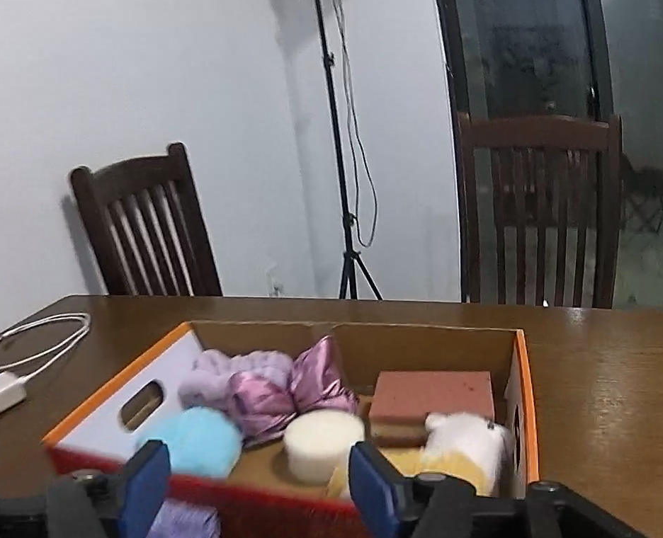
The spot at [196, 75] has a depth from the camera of 1.38 metres.
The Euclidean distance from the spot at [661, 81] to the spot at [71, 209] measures 2.02 metres.
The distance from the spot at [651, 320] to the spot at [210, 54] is 1.34 metres.
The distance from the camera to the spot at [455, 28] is 1.82 metres.
